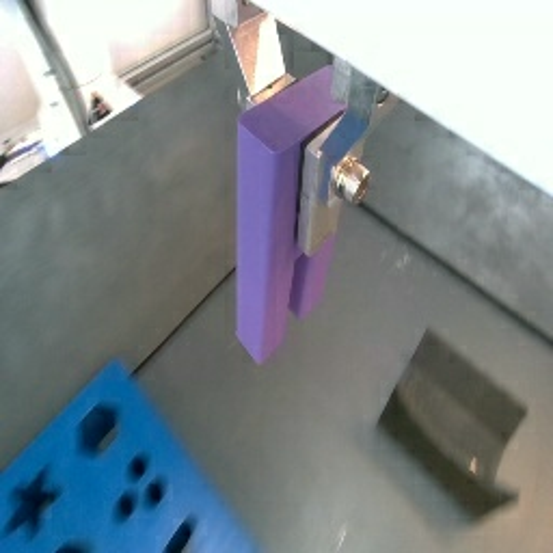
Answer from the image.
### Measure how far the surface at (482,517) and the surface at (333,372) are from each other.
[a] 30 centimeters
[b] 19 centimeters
b

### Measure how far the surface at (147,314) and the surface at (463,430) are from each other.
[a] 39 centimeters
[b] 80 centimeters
a

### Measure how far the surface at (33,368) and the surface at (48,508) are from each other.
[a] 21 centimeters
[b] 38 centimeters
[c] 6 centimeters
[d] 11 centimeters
d

